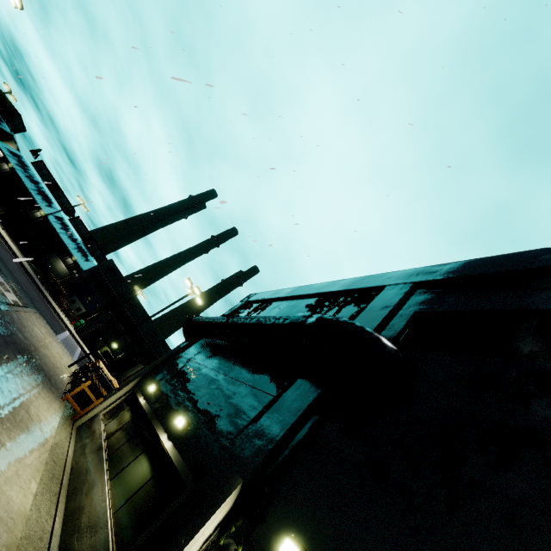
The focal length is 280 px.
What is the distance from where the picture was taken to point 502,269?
6.54m

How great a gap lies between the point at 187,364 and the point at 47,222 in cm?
5509

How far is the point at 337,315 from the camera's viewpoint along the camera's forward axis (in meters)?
9.33

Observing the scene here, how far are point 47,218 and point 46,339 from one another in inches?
1522

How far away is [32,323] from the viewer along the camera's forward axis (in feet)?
54.7

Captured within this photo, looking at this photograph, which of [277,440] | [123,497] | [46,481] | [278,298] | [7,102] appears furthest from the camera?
[7,102]

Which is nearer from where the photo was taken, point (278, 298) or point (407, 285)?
point (407, 285)

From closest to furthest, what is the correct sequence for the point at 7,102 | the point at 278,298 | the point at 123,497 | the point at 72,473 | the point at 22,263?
1. the point at 123,497
2. the point at 72,473
3. the point at 278,298
4. the point at 22,263
5. the point at 7,102

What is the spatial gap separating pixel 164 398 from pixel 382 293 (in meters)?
8.66

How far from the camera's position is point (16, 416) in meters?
7.49

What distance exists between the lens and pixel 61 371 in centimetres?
1567

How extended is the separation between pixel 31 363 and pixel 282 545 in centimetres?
1311

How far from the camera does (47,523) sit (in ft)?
20.0

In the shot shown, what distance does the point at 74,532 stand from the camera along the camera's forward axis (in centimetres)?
592

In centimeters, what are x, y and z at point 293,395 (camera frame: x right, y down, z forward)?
(39, 268, 615)

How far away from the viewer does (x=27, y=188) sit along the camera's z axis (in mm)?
44531

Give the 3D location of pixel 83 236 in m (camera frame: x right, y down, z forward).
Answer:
(-38.76, -7.93, 55.75)

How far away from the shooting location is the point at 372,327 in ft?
23.3

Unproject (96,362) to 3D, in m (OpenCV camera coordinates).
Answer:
(-11.44, 5.60, 17.64)

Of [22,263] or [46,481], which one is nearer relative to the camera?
[46,481]

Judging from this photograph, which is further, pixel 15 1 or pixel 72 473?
pixel 15 1

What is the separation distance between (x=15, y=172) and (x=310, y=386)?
196 ft

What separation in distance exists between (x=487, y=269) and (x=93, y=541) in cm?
1042
